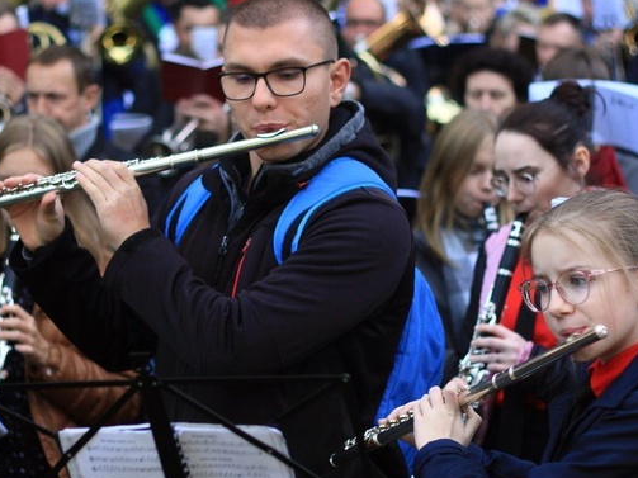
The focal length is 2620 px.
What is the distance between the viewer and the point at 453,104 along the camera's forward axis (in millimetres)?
15896

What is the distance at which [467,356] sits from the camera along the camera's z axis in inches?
321

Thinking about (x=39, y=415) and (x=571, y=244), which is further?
(x=39, y=415)

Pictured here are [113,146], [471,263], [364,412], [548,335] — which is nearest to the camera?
[364,412]

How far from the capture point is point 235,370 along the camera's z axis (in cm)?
589

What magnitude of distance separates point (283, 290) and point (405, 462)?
0.93 metres

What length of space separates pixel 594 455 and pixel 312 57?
1.55 metres

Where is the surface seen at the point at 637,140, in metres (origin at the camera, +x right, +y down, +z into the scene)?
(1.30, -0.40, 10.68)

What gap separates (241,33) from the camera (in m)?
6.58

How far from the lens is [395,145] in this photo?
49.8 feet

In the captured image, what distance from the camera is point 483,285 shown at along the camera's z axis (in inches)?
345

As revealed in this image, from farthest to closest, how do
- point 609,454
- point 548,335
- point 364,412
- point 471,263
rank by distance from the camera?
point 471,263 > point 548,335 > point 364,412 > point 609,454

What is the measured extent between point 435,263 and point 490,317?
1.87 metres

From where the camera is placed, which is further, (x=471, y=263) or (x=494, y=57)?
(x=494, y=57)

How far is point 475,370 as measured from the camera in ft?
26.2

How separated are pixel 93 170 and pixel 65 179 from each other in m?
0.30

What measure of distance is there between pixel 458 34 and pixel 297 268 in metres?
15.7

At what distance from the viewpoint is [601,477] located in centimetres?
536

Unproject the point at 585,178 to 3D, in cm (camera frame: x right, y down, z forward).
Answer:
(99, -23, 970)

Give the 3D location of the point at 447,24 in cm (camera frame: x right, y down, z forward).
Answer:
(115, -192, 2340)

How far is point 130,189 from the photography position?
617cm

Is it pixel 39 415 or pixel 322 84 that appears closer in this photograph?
pixel 322 84

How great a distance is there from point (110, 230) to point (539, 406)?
2327 mm
